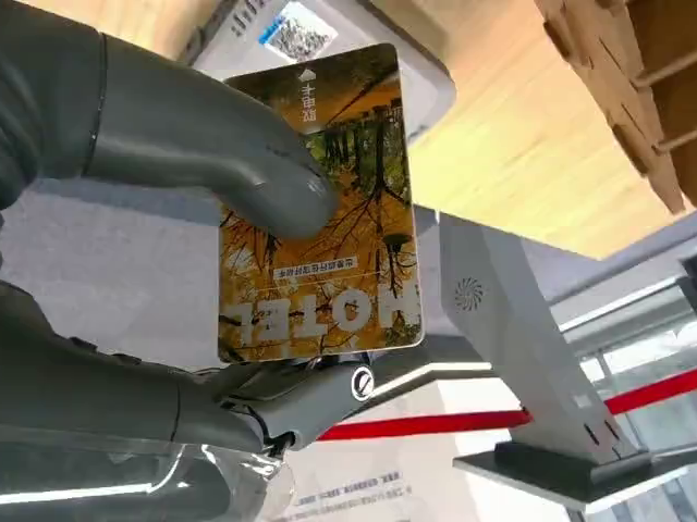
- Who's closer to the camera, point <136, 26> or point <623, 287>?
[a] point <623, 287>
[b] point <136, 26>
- b
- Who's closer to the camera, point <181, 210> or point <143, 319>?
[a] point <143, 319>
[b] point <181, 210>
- b
